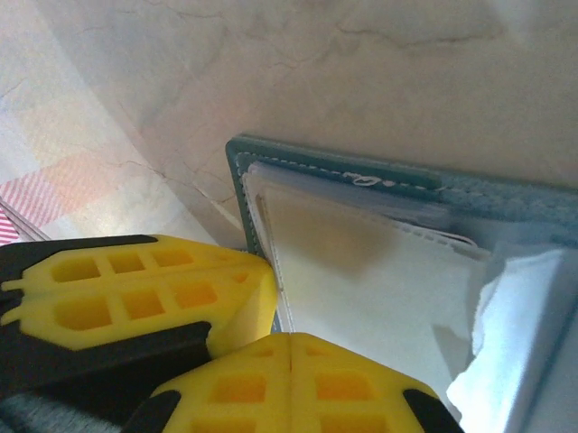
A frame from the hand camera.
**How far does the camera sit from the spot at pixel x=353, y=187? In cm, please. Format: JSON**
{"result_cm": 7.6}

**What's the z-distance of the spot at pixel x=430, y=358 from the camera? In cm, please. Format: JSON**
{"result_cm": 8.2}

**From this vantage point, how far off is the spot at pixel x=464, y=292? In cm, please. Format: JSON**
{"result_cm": 6.7}

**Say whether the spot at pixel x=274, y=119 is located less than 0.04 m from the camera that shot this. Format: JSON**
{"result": false}

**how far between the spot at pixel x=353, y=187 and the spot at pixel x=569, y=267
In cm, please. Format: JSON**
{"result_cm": 4.0}

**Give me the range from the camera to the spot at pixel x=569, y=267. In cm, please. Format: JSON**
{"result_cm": 5.7}

